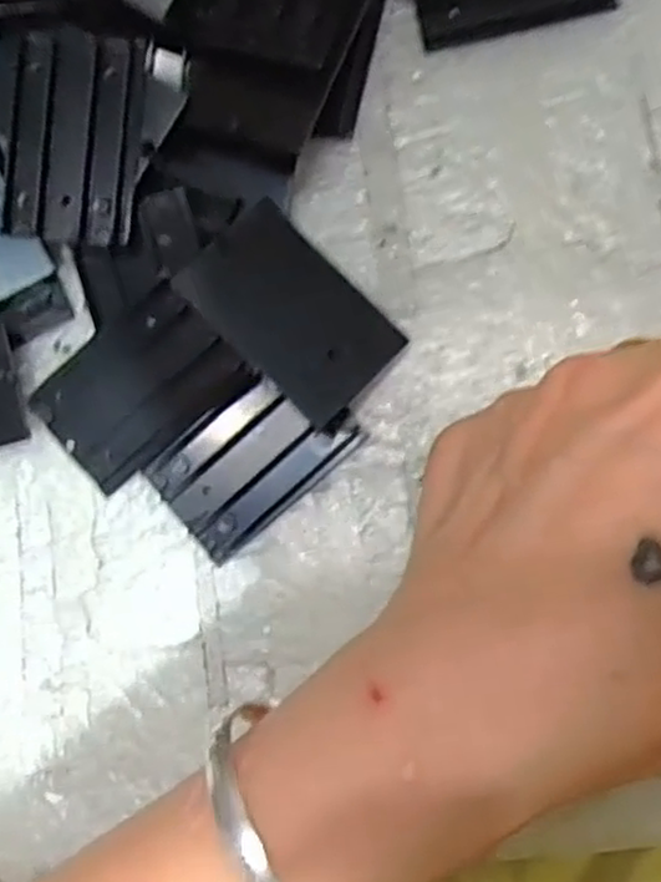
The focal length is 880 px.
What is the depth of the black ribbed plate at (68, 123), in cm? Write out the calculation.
Opposite edges: (88, 32), (65, 244)
Real size ~ 5.7 cm
Size in pixels = sqrt((88 - 65)**2 + (244 - 32)**2) = 213 px
Distance = focal length * real size / size in pixels = 880 * 5.7 / 213 = 23.5 cm
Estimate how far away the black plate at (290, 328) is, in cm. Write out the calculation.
Opposite edges: (214, 240), (366, 391)
Real size ~ 5.8 cm
Size in pixels = sqrt((366 - 214)**2 + (391 - 240)**2) = 214 px
Distance = focal length * real size / size in pixels = 880 * 5.8 / 214 = 23.9 cm
